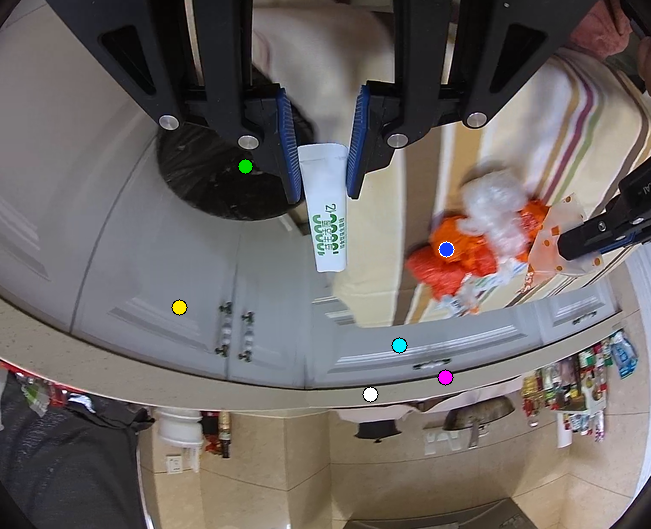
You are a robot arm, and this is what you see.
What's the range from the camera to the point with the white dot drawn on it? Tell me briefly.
71.7 cm from the camera.

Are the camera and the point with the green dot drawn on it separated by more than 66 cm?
No.

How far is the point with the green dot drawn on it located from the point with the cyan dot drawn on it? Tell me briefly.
Somewhere around 66.1 cm.

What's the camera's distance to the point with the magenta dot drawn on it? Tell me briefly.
Roughly 66.5 cm.

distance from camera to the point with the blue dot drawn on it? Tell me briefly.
21.2 cm or so.

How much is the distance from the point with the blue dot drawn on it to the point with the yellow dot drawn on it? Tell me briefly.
The distance is about 42.4 cm.

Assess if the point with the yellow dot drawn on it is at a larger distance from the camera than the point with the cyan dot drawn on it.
No.

